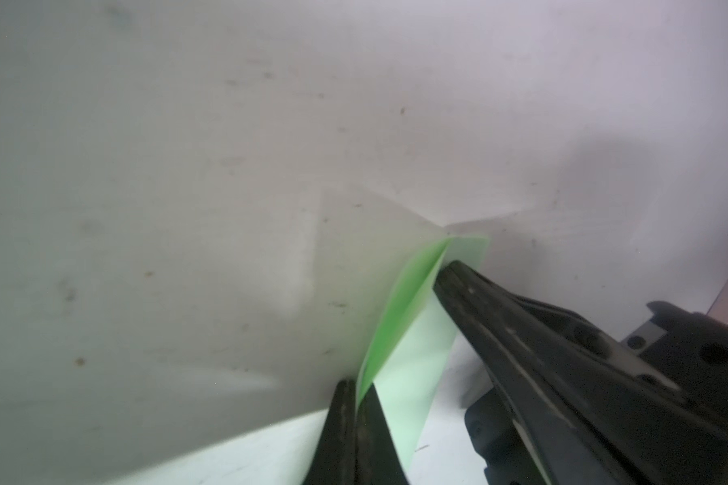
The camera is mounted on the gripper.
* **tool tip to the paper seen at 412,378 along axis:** 12 mm
